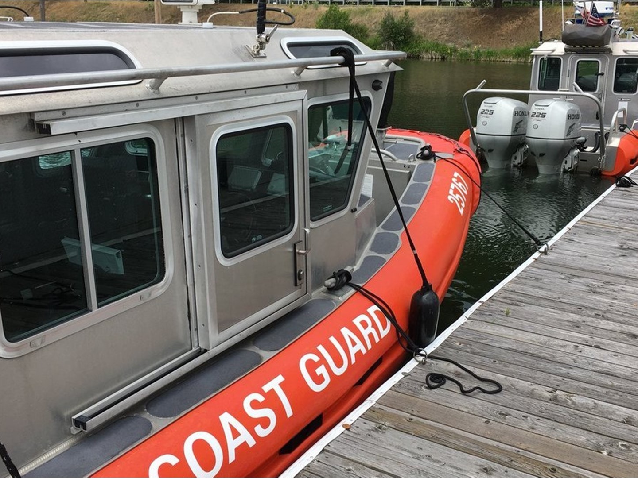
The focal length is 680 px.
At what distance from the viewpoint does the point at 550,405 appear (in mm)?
4030

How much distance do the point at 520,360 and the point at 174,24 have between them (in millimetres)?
3114

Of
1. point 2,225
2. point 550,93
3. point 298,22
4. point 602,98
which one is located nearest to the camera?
point 2,225

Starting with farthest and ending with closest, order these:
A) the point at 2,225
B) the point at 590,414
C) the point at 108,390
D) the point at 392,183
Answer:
the point at 392,183
the point at 590,414
the point at 108,390
the point at 2,225

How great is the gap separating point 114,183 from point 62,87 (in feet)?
1.68

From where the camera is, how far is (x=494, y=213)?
1041 cm

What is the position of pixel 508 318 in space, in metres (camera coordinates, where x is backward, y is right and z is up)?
(-5.18, 1.45, -0.60)

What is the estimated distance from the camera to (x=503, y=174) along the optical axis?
12.4m

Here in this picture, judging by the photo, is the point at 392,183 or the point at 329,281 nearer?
the point at 329,281

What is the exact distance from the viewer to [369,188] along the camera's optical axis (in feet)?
18.1

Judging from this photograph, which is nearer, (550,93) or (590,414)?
(590,414)

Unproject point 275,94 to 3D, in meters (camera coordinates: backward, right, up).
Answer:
(-3.59, -0.23, 0.77)

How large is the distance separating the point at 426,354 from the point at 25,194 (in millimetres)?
2809

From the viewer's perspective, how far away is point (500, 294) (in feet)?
18.4

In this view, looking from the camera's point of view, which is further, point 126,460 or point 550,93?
point 550,93

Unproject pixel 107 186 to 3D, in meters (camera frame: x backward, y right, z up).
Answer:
(-2.85, -0.88, 0.22)

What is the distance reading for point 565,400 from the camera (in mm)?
4080

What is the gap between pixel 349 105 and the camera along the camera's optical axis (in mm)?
4053

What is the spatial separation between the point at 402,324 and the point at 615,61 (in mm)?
10517

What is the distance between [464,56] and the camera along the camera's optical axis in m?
34.7

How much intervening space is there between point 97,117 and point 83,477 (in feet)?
4.62

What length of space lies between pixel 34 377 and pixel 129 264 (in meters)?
0.62

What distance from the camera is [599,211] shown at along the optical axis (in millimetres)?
7943
